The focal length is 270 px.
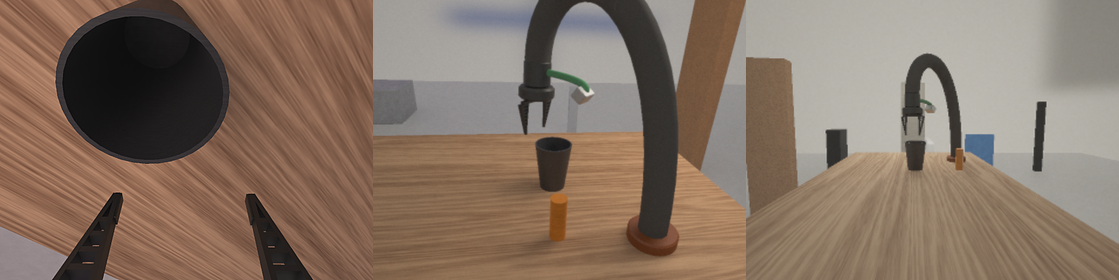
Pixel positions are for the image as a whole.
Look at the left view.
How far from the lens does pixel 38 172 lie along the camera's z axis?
0.300 m

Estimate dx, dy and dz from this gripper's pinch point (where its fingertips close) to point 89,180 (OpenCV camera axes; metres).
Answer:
(-0.112, 0.019, 0.179)

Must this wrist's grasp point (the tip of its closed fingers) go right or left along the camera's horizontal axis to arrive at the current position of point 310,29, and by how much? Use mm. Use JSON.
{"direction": "right", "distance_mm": 101}

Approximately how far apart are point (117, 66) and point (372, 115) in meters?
0.248

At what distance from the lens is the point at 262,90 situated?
24.6cm

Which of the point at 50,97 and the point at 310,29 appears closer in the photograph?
the point at 310,29

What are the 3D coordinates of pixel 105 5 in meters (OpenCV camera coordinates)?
(-0.060, -0.101, 0.200)

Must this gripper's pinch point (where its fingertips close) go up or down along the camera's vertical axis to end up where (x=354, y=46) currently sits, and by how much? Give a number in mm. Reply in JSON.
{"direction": "up", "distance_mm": 107}

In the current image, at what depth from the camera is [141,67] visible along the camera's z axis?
0.218m

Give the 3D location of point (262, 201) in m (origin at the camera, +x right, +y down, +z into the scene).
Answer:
(0.097, 0.079, 0.341)

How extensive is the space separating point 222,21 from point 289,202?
24.3 cm

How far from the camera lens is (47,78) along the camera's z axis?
233 mm

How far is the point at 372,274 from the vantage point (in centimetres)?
47.0

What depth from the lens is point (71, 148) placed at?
281 millimetres

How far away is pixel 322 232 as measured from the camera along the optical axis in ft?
1.270

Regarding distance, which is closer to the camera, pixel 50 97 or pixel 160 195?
pixel 50 97

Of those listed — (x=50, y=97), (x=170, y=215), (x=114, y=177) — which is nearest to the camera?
(x=50, y=97)

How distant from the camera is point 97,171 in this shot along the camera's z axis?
0.301 m

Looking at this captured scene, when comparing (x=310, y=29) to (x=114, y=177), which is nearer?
(x=310, y=29)

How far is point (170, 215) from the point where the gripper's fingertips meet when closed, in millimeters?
235

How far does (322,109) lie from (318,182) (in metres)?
0.106

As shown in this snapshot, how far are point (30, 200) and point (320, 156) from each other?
0.348 meters

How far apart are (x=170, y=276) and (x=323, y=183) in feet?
0.963

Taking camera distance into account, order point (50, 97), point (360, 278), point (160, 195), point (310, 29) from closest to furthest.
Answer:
point (310, 29)
point (50, 97)
point (160, 195)
point (360, 278)

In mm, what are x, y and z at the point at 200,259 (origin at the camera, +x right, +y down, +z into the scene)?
(23, 189, 421)

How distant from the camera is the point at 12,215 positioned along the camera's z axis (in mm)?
344

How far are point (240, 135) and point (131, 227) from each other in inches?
8.00
